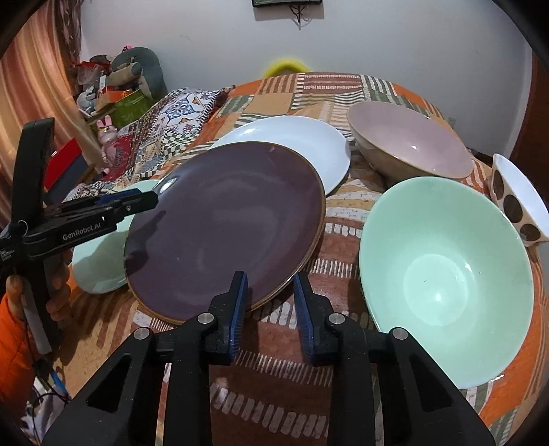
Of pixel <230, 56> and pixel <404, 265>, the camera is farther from pixel <230, 56>.
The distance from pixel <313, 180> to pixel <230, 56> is 143.1 centimeters.
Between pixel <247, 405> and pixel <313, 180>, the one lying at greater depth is pixel <313, 180>.
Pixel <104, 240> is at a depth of 23.4 centimeters.
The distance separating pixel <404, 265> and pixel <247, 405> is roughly 14.4 centimeters.
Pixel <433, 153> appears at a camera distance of 19.0 centimeters.
